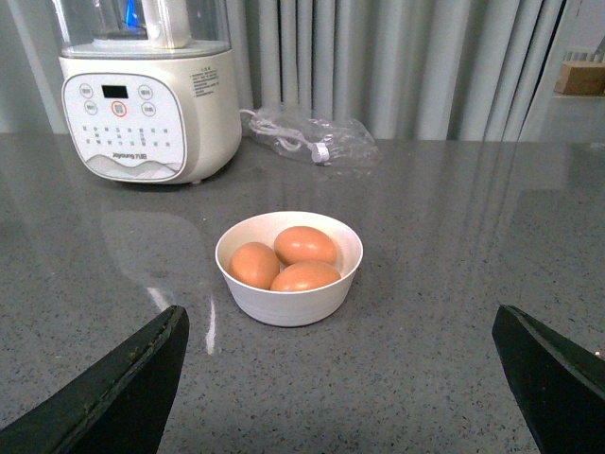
Is the gripper going to be short of the round white bowl at <271, 307> even after moving 30 cm in the direction it points?
[a] Yes
[b] No
-> b
Do we move right or left to line up with the round white bowl at <271, 307>?
[a] left
[b] right
-> a
Which way should the end effector shift to line up with the white kitchen appliance at <149, 92>, left or right?
[a] left
[b] right
-> a
